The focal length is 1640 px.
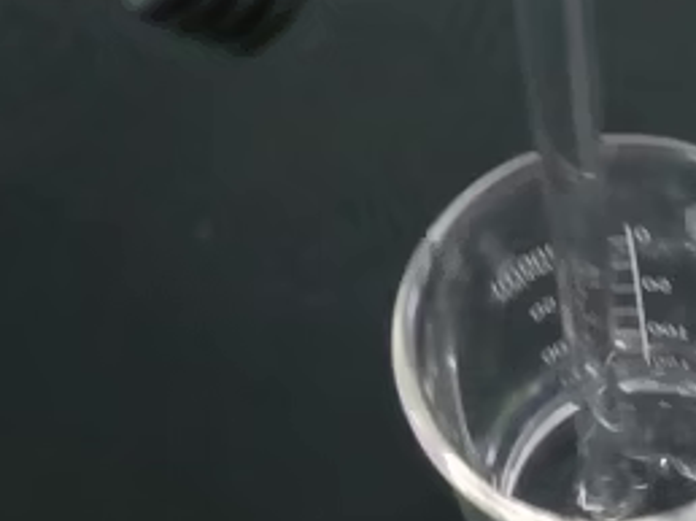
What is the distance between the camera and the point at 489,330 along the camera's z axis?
0.920ft

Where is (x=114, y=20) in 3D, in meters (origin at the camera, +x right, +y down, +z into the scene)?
(-0.060, -0.062, 0.427)

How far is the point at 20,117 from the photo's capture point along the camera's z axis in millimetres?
417

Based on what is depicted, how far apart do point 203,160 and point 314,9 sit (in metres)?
0.050

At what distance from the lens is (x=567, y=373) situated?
31.1cm

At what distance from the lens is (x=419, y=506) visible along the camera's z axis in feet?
1.120

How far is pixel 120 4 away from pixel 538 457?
179 mm

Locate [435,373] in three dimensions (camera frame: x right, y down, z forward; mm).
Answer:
(14, 18, 255)

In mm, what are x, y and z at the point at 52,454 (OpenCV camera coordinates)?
(-64, 42, 366)

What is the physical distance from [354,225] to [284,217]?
1.7 centimetres

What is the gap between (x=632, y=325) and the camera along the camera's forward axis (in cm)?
30.4

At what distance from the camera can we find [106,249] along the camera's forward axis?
391 mm

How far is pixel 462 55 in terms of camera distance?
1.303ft

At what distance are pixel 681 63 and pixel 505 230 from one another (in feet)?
0.435

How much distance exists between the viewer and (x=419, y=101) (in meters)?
0.393

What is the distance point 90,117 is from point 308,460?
0.113 m

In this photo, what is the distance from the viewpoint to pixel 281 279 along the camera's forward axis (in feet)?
1.234

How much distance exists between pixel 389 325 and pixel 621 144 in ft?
0.377

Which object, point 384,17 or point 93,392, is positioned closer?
point 93,392
